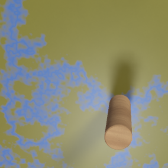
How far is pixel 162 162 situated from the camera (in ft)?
0.90

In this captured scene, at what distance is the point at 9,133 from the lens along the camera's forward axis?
0.944 ft

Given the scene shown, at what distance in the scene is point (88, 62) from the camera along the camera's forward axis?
0.26m

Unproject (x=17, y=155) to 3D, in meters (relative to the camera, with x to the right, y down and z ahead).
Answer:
(-0.068, 0.074, 0.294)

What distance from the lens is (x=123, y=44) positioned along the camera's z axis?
0.25 metres

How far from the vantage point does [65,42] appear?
0.25 m

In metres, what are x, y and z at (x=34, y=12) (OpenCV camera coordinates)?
(-0.041, -0.060, 0.249)

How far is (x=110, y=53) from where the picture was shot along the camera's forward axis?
0.25m

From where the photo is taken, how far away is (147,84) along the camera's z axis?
25.3cm

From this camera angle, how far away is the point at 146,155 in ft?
0.90

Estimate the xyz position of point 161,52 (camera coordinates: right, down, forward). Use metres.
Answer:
(0.069, -0.028, 0.243)

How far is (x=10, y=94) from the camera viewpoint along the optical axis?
0.28 meters
